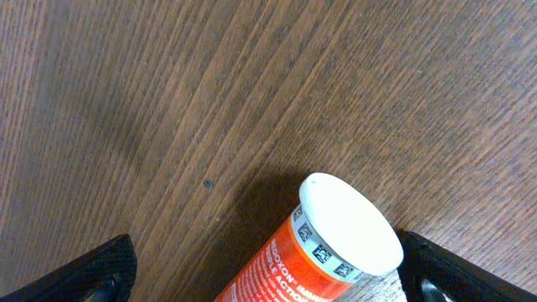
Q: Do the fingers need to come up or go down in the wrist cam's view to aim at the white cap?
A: Head up to aim at the white cap.
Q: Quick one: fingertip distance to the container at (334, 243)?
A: About 3.3 cm.
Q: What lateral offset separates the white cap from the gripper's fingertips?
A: I'd say 2.4 cm to the right.
